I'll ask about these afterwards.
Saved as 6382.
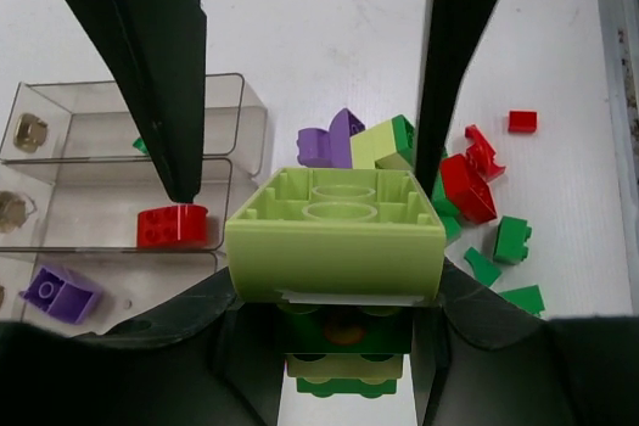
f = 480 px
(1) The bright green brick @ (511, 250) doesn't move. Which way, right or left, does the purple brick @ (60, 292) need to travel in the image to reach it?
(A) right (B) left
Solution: (A)
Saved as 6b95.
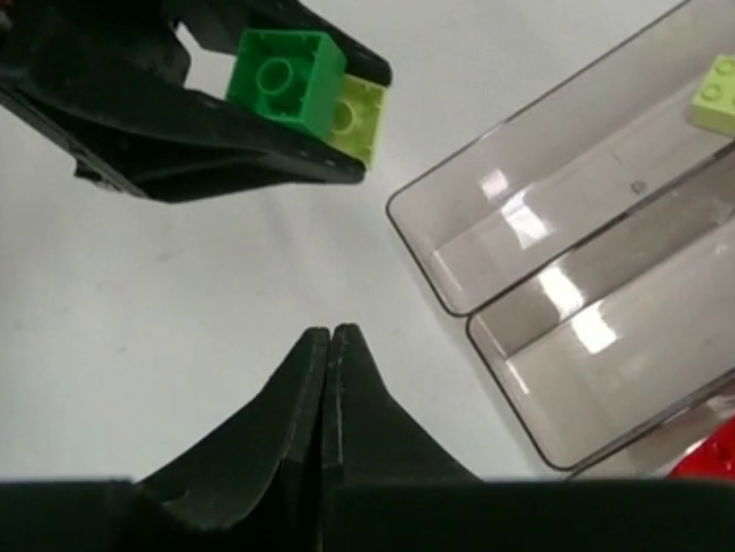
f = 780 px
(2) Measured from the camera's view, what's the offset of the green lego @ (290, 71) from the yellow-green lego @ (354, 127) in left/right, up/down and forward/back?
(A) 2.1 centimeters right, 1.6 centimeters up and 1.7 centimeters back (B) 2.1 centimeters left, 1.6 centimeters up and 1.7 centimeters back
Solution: (B)
